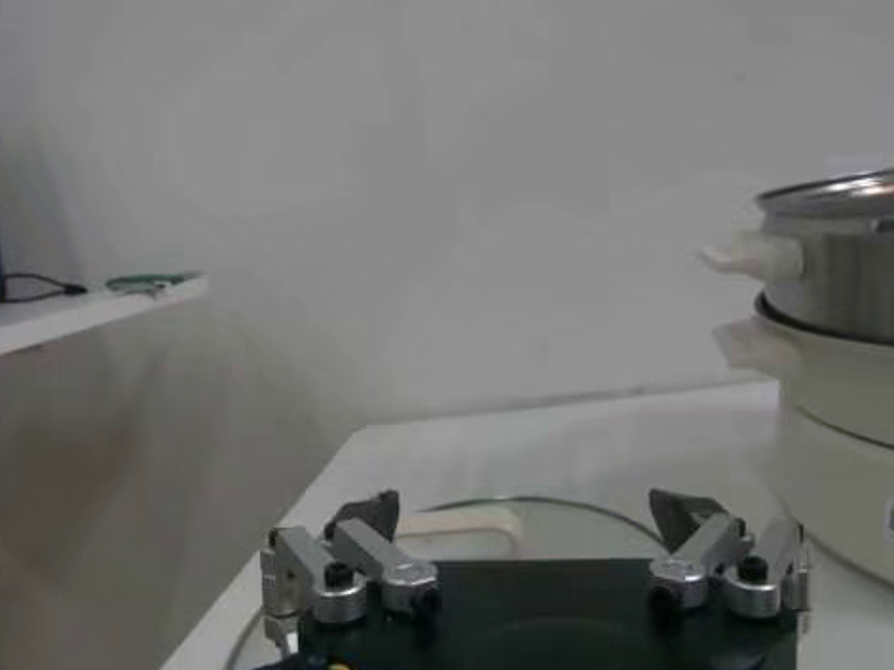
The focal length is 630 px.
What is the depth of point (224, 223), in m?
0.736
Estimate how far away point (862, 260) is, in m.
0.307
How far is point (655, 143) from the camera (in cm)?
65.8
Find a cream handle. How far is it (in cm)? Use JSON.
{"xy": [760, 255], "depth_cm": 36.0}
